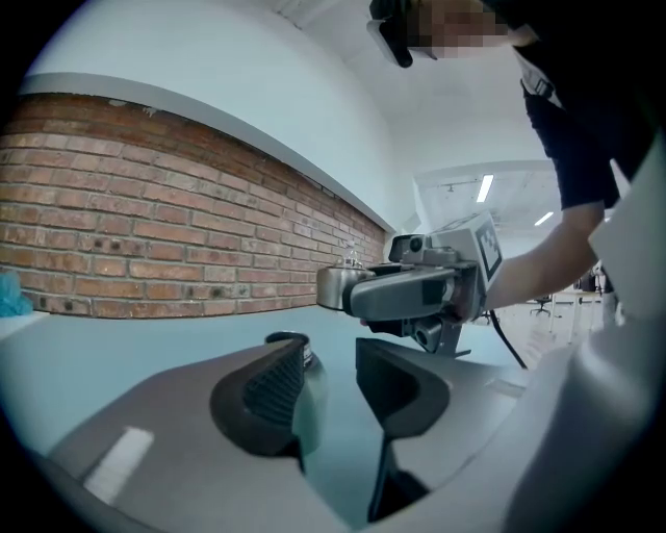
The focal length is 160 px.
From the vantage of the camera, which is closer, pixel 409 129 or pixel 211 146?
pixel 211 146

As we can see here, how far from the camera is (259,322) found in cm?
47.9

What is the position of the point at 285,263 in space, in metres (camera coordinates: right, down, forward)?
(-0.191, -0.014, 0.673)

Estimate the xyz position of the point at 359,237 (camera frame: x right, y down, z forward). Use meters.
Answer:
(0.227, -0.221, 1.173)

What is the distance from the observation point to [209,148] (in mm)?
394

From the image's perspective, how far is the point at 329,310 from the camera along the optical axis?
716 millimetres

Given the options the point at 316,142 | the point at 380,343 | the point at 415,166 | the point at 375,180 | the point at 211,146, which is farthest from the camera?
the point at 415,166

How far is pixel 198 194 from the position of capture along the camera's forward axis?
1.297ft

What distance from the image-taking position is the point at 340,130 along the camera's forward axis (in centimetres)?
77.3

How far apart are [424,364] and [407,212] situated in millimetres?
1703

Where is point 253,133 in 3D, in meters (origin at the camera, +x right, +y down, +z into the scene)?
(-0.265, -0.466, 0.422)

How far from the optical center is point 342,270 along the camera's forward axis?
11.5cm

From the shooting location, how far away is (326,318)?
0.594 m

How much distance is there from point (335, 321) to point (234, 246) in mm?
451

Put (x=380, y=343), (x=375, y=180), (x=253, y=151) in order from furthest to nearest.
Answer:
(x=375, y=180)
(x=253, y=151)
(x=380, y=343)

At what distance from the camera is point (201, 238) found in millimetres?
416

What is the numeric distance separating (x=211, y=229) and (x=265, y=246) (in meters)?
0.211

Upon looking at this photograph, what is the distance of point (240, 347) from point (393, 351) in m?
0.349

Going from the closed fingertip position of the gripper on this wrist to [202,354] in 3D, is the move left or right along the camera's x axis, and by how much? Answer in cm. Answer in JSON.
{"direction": "left", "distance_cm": 25.4}

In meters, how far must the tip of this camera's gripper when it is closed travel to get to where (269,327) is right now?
0.405

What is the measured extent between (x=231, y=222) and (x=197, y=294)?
26.6cm

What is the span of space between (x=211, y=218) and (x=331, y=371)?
55.5 cm

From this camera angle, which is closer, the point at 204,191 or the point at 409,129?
the point at 204,191

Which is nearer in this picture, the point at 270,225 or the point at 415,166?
the point at 270,225

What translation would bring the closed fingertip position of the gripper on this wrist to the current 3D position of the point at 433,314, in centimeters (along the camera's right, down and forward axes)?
(10.1, -0.3, 3.5)

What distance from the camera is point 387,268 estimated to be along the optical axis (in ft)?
0.592

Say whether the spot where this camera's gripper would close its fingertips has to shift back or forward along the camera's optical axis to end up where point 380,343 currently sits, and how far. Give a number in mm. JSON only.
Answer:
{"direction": "back", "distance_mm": 28}
